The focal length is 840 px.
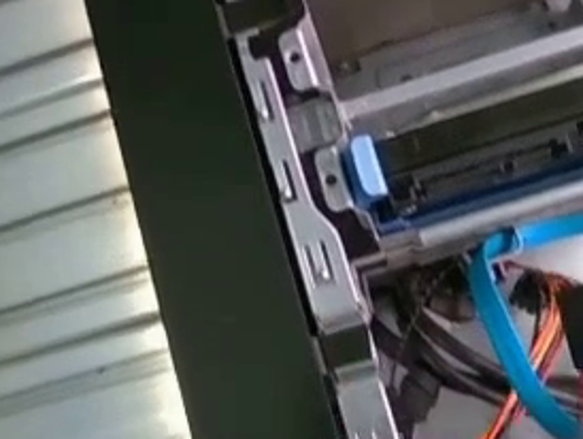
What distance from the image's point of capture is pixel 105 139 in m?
0.415

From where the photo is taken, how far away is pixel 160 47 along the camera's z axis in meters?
0.224

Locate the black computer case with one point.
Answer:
(196, 203)

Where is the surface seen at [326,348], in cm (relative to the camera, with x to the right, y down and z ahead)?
(0.9, 3.2, 21.4)

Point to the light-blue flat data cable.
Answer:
(492, 305)

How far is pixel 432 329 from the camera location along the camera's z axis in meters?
0.304

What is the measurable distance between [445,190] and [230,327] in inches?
2.73

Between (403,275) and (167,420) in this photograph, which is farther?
(167,420)

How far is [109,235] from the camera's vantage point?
407 mm

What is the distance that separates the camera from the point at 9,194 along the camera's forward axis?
41.8 cm

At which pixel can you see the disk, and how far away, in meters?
(526,145), 0.226 meters

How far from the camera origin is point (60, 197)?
0.414m

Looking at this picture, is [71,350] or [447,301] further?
[71,350]

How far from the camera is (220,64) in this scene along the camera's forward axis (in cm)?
22.1

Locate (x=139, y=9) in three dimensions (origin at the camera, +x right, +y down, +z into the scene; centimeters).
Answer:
(-4.2, -5.7, 22.6)

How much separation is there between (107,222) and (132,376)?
0.074 m

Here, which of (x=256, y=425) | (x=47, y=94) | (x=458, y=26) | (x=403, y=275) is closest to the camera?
(x=256, y=425)

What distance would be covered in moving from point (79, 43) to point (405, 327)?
228 mm

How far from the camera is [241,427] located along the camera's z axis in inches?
8.24
